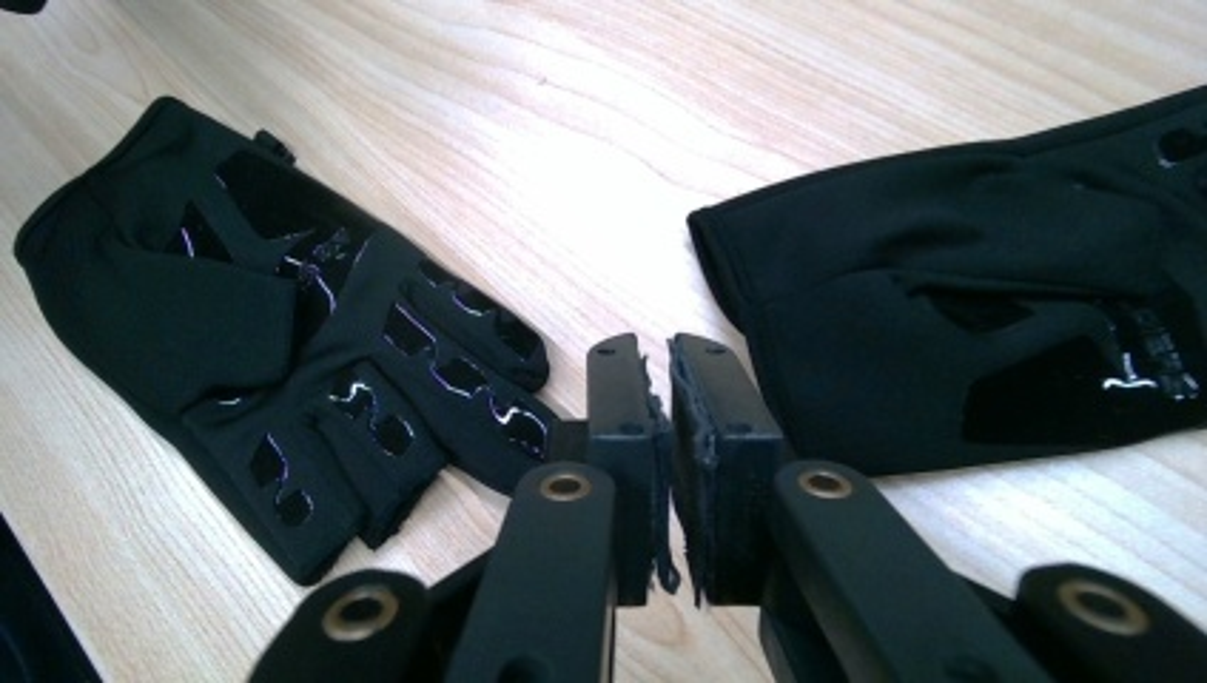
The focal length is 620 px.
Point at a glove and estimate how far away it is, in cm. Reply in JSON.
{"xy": [328, 371], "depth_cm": 18.5}
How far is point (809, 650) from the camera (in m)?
0.066
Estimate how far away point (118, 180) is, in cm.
22.4
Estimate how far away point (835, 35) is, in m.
0.234
